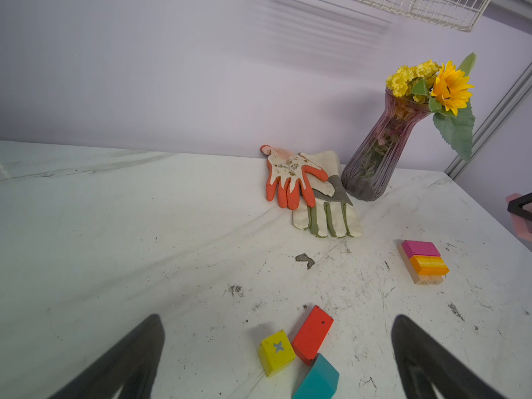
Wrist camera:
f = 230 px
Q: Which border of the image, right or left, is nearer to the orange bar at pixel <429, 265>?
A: Right.
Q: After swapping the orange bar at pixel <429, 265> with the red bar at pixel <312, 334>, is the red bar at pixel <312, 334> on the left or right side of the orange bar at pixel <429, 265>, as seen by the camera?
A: Right.
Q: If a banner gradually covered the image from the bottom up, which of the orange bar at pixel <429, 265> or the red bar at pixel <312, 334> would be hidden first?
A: The red bar.
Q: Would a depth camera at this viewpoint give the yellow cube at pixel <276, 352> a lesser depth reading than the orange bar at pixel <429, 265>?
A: Yes.
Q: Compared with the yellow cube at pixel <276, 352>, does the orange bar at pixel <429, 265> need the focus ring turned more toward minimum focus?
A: No.
